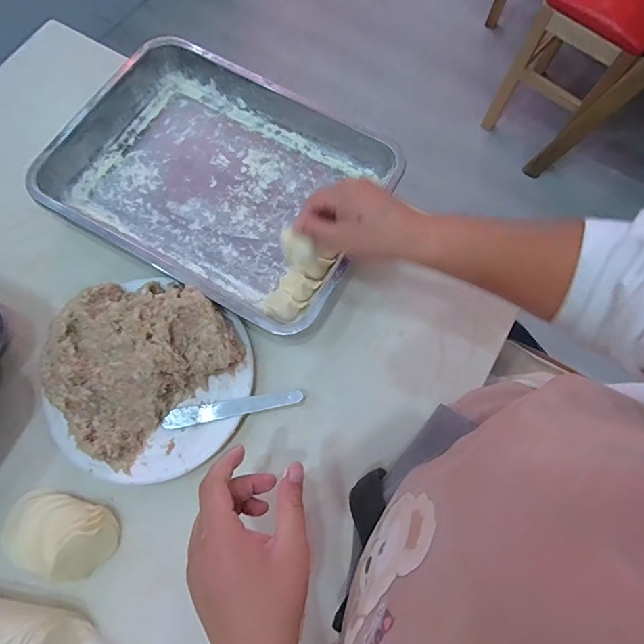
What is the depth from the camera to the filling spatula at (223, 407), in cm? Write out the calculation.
Edge pixels: (161, 422), (304, 394)
Real size across the line of sight ≈ 16.0 cm
Apparent size = √((304 - 161)² + (422 - 394)²) = 146 px
Focal length ≈ 400 px
Depth = focal length × real size / apparent size = 400 × 16.0 / 146 = 43.8 cm
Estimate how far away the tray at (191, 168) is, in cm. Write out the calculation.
Edge pixels: (63, 127), (343, 281)
Real size across the line of sight ≈ 40.4 cm
Apparent size = √((343 - 63)² + (281 - 127)²) = 320 px
Depth = focal length × real size / apparent size = 400 × 40.4 / 320 = 50.5 cm
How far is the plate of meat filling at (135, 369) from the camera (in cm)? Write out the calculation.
Edge pixels: (42, 381), (254, 381)
Real size across the line of sight ≈ 22.5 cm
Apparent size = 254 - 42 = 212 px
Depth = focal length × real size / apparent size = 400 × 22.5 / 212 = 42.5 cm
